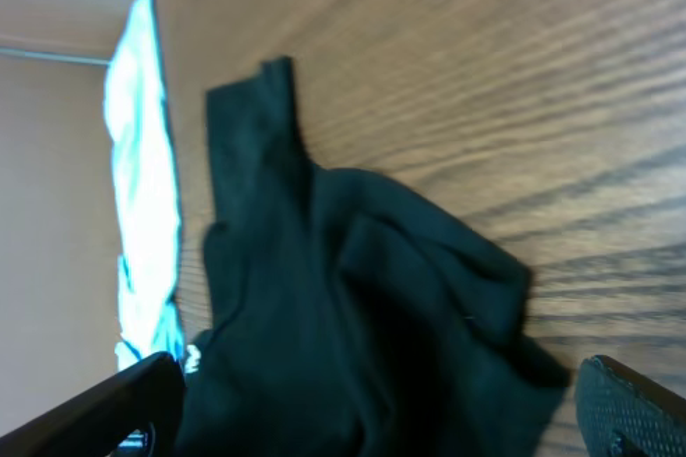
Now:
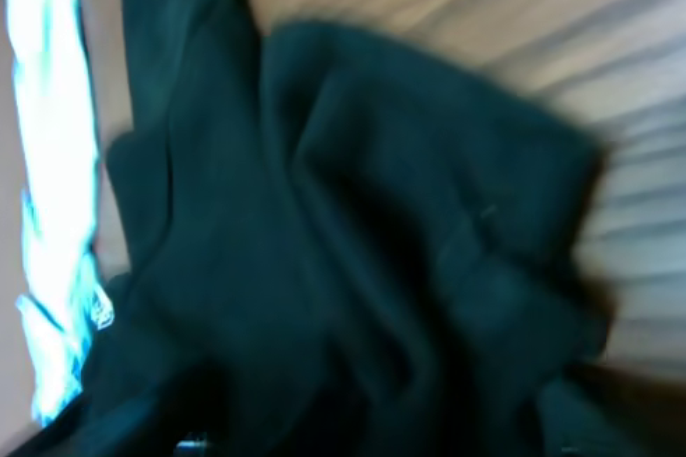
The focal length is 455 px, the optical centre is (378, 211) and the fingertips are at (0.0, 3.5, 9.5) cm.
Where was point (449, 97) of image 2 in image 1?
[435, 237]
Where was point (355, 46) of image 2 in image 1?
[378, 192]
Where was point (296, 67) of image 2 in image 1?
[335, 199]
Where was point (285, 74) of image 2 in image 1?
[329, 206]
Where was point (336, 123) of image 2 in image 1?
[362, 244]
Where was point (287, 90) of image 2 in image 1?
[329, 217]
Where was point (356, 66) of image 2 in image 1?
[378, 206]
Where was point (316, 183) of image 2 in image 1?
[345, 291]
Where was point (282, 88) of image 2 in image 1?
[327, 216]
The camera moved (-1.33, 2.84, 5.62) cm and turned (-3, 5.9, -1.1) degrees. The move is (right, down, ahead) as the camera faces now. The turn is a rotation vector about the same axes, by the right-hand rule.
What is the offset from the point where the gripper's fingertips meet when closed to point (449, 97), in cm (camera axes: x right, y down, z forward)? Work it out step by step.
Match in image 1: (435, 237)
Lens distortion: small
With the camera's turn undone = (435, 237) rotated by (3, -5.9, 1.1) degrees = (388, 214)
Disparity in y = 214 - 97 = 117 px
Pixels from centre = 214 - 211 = 3 px
Depth = (focal length * move down - pixels from centre * move ahead) / disparity = (455 * 2.84 - 3 * 5.62) / 117 = (1292.2 - 16.86) / 117 = 1275.34 / 117 = 10.9 cm
Right of the camera = (x - centre x) * depth / focal length = (449 - 378) * 10.9 / 455 = 1.7 cm
Down from the camera = (y - centre y) * depth / focal length = (97 - 211) * 10.9 / 455 = -2.7 cm
From the fingertips = (right, down, depth) - fingertips = (1.7, -2.7, 10.9) - (0.0, 3.5, 9.5) = (1.7, -6.2, 1.4) cm
Between the fingers? no
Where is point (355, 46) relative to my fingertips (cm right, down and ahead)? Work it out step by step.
Match in image 1: (378, 192)
Lens distortion: small
With the camera's turn undone = (378, 192) rotated by (3, -5.9, 1.1) degrees = (331, 167)
Disparity in y = 167 - 46 = 121 px
Pixels from centre = 167 - 211 = -44 px
Depth = (focal length * move down - pixels from centre * move ahead) / disparity = (455 * 2.84 - (-44) * 5.62) / 121 = (1292.2 - (-247.28)) / 121 = 1539.48 / 121 = 12.7 cm
Right of the camera = (x - centre x) * depth / focal length = (355 - 378) * 12.7 / 455 = -0.6 cm
Down from the camera = (y - centre y) * depth / focal length = (46 - 211) * 12.7 / 455 = -4.6 cm
From the fingertips = (right, down, depth) - fingertips = (-0.6, -4.6, 12.7) - (0.0, 3.5, 9.5) = (-0.6, -8.1, 3.2) cm
Between the fingers? no
